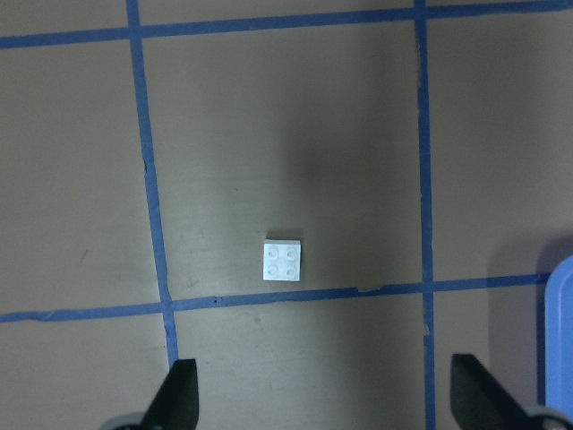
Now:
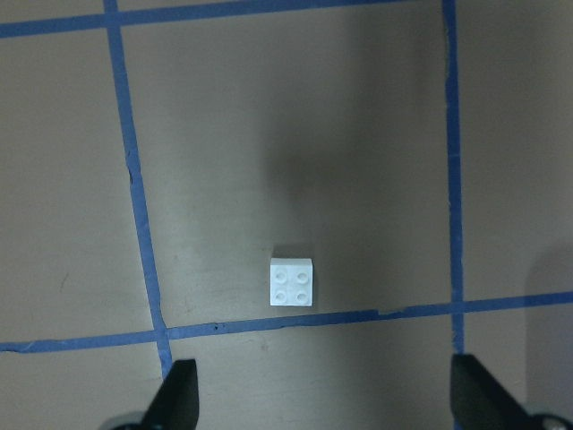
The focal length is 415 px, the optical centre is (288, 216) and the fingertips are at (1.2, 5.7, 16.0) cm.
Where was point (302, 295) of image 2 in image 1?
[291, 271]
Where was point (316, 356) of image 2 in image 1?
[303, 329]
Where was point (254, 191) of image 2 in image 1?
[252, 181]
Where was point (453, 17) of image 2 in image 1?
[424, 35]
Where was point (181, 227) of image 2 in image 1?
[187, 210]
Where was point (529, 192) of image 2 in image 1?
[489, 187]
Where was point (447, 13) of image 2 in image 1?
[419, 32]
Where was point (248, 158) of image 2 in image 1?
[248, 152]
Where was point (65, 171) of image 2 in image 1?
[88, 160]
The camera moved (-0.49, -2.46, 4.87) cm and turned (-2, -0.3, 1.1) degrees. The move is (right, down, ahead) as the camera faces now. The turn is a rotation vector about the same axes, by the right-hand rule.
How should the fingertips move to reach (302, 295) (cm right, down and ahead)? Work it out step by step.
Same point in image 1: (291, 271)
Lens distortion: small
Corrected for the turn = (291, 271) rotated by (2, 0.3, -1.1) degrees = (294, 256)
Disparity in y = 256 - 295 = -39 px
Pixels from centre = 256 - 216 = 40 px
Depth = (focal length × move down - pixels from centre × move ahead) / disparity = (415 × (-2.46) - 40 × 4.87) / (-39) = (-1020.9 - 194.8) / (-39) = -1215.7 / (-39) = 31.2 cm
Right of the camera = (x - centre x) × depth / focal length = (302 - 288) × 31.2 / 415 = 1.1 cm
Down from the camera = (y - centre y) × depth / focal length = (295 - 216) × 31.2 / 415 = 5.9 cm
From the fingertips = (right, down, depth) - fingertips = (1.1, 5.9, 31.2) - (1.2, 5.7, 16.0) = (-0.1, 0.2, 15.2) cm
Between the fingers? no
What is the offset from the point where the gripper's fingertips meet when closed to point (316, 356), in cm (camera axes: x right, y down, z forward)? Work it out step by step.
Same point in image 1: (303, 329)
Lens distortion: small
Corrected for the turn = (303, 329) rotated by (2, 0.3, -1.1) degrees = (307, 313)
Disparity in y = 313 - 356 = -43 px
Pixels from centre = 313 - 216 = 97 px
Depth = (focal length × move down - pixels from centre × move ahead) / disparity = (415 × (-2.46) - 97 × 4.87) / (-43) = (-1020.9 - 472.39) / (-43) = -1493.29 / (-43) = 34.7 cm
Right of the camera = (x - centre x) × depth / focal length = (316 - 288) × 34.7 / 415 = 2.3 cm
Down from the camera = (y - centre y) × depth / focal length = (356 - 216) × 34.7 / 415 = 11.7 cm
From the fingertips = (right, down, depth) - fingertips = (2.3, 11.7, 34.7) - (1.2, 5.7, 16.0) = (1.1, 6.0, 18.7) cm
Between the fingers? no
